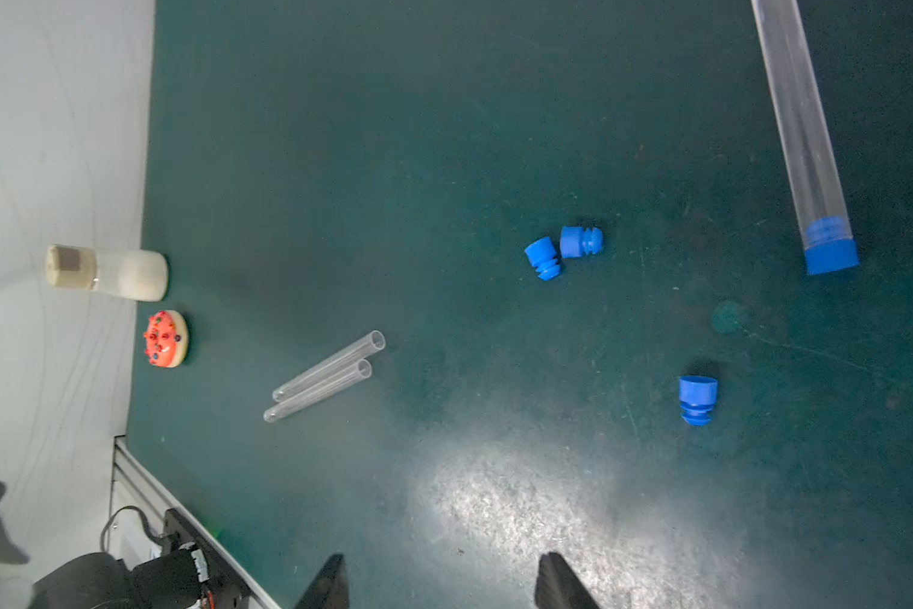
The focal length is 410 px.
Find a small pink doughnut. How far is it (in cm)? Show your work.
Position in the image: (166, 339)
Opposite edges: (166, 310), (166, 367)
Span in pixels = 367 - 310 = 57 px
Real span ~ 6.9 cm
Depth = focal length * real span / span in pixels = 410 * 6.9 / 57 = 49.6 cm
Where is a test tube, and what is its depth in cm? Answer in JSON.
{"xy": [800, 121], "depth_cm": 18.2}
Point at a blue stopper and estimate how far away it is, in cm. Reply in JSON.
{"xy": [831, 253], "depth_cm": 17.5}
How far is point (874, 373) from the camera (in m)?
0.17
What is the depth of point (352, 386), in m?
0.35
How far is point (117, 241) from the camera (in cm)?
60.2
